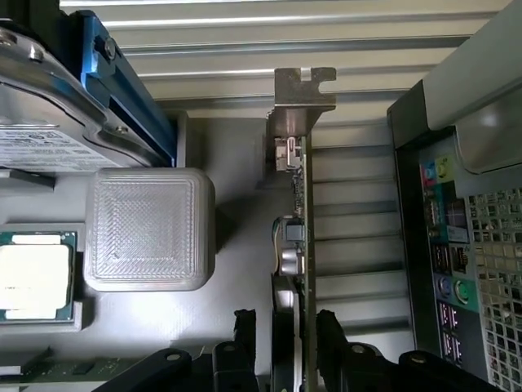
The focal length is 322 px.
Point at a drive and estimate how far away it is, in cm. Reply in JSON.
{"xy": [41, 131], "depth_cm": 11.6}
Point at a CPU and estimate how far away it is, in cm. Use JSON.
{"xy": [33, 278], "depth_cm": 18.9}
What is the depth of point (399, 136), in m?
0.205
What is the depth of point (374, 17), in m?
0.239
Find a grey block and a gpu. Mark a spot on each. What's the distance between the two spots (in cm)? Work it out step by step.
Grey block: at (149, 229), depth ≈ 7.1 cm
Gpu: at (304, 237), depth ≈ 13.1 cm
Gap in the image plane ≈ 4.3 cm
Depth gap = 13.1 − 7.1 = 6.0 cm
Straight-line distance = √(gap in the image plane² + depth gap²) = √(4.3² + 6.0²) = 7.4 cm
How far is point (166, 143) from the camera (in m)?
0.168
